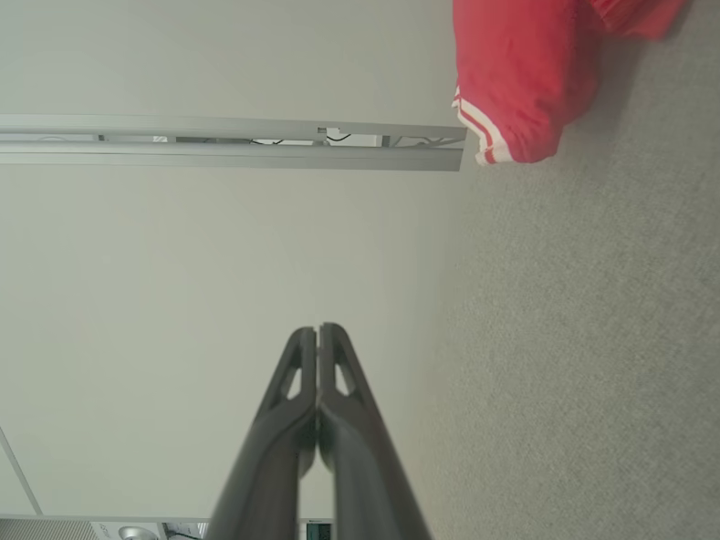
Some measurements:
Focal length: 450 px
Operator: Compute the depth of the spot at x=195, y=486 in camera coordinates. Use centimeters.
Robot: Somewhere near 109.0 cm.
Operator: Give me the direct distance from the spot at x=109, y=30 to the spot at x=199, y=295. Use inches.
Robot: That's roughly 17.3 in.
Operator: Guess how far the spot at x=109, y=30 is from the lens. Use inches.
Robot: Maybe 24.1 in.
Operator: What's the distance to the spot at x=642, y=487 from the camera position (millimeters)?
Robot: Roughly 195 mm.
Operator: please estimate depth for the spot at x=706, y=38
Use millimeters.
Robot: Looks like 181 mm.
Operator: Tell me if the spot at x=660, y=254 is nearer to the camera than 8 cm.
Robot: no
